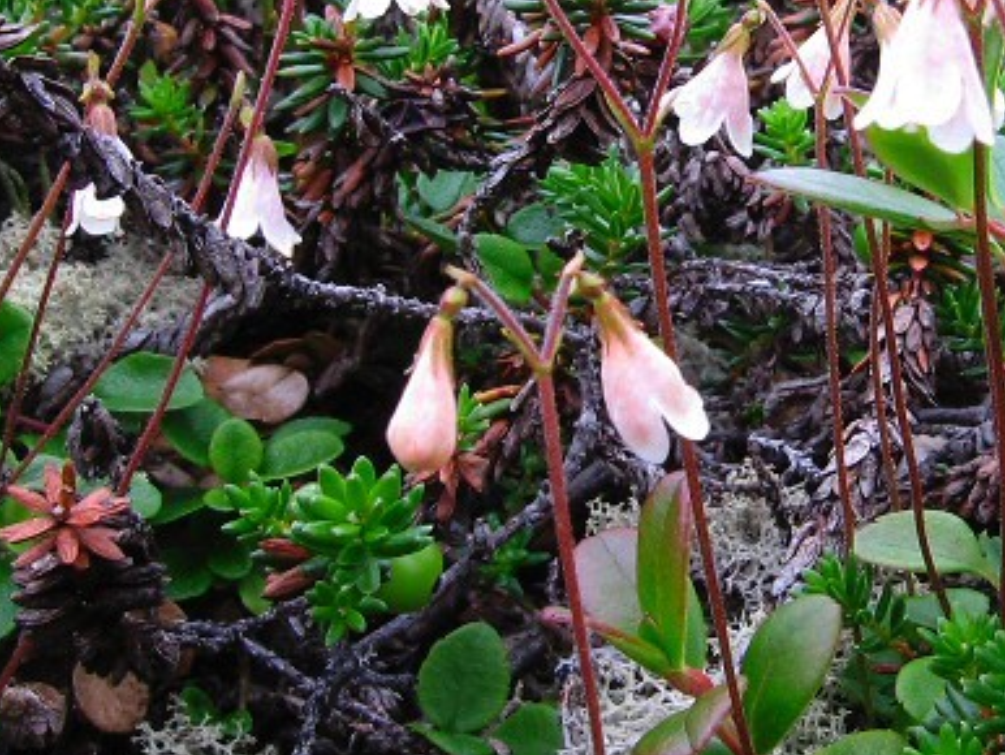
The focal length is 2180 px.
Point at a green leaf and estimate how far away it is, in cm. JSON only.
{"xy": [860, 196], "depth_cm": 14.6}
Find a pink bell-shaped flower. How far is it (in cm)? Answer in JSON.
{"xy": [933, 61], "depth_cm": 14.2}
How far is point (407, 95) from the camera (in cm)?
20.5
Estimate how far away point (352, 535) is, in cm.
16.3
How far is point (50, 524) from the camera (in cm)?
17.1
